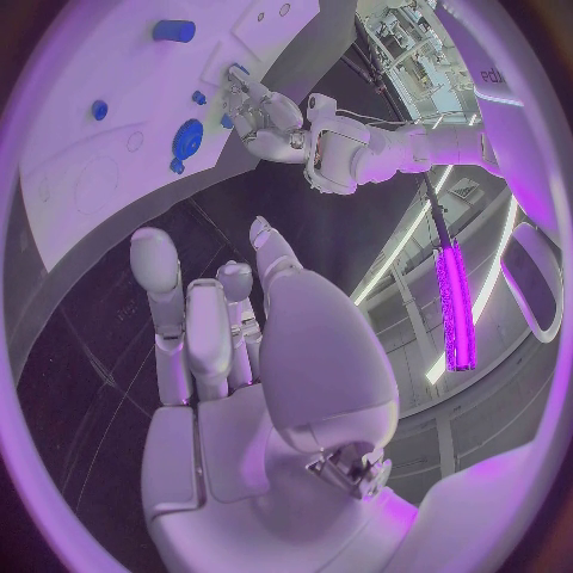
What is the depth separation between point 369,220 and point 388,314, the farther of the two? 1320 mm
If I'm looking through this camera, how far away is point 333,253? 1195 mm
distance from point 388,314 to point 369,220? 1959 mm
What's the camera's distance to point 376,197? 1078 mm
From the camera's point of view, which is nearer: point 273,216 or point 182,122? point 182,122
the depth at point 230,251? 1085 mm
